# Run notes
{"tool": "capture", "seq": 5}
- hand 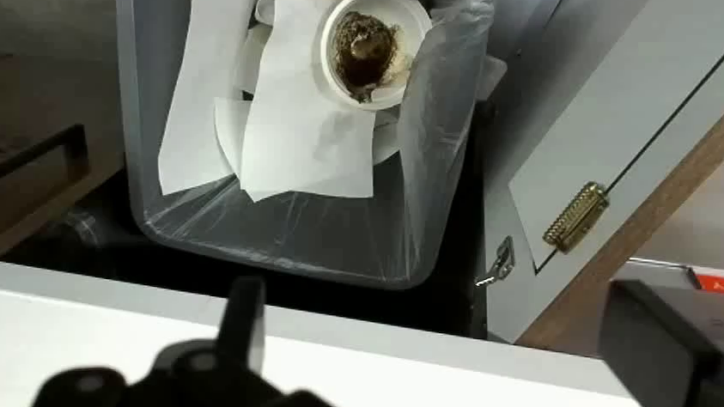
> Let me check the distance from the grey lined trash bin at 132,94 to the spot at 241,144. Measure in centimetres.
About 18.5 centimetres.
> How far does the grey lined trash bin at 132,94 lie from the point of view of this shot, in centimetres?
About 72.3 centimetres.
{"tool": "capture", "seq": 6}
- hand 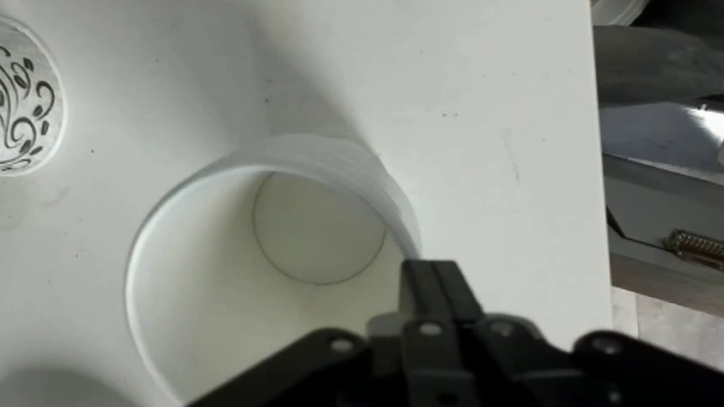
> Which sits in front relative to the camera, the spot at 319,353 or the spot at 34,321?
The spot at 319,353.
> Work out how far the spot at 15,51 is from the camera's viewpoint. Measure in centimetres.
About 31.7 centimetres.
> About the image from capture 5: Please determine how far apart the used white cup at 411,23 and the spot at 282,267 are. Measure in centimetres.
About 37.1 centimetres.
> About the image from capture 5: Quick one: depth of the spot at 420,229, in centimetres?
About 75.0 centimetres.
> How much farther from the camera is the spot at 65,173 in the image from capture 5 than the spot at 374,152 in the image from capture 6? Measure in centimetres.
38.1 centimetres.
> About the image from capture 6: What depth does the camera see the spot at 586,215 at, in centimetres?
About 32.8 centimetres.
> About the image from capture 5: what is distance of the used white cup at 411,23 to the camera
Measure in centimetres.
About 86.2 centimetres.
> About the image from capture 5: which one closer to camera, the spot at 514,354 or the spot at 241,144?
The spot at 514,354.
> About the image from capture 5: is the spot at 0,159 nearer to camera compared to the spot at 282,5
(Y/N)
Y.
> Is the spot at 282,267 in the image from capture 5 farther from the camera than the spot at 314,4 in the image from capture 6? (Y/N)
Y.
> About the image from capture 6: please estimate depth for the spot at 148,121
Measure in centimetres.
About 34.0 centimetres.
